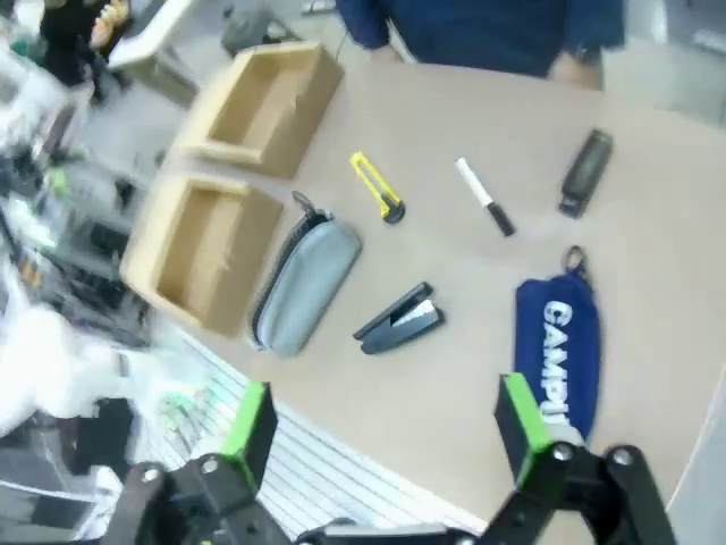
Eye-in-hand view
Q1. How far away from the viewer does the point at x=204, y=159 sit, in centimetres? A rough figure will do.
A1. 87cm.

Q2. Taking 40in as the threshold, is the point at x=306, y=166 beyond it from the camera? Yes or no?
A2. No.

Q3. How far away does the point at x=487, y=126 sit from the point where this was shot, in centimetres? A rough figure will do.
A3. 55cm.

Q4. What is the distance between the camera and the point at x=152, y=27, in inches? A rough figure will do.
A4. 59in.

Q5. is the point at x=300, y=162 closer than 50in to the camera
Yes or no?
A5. Yes.

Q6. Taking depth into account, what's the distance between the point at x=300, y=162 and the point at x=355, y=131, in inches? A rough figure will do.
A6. 5in.

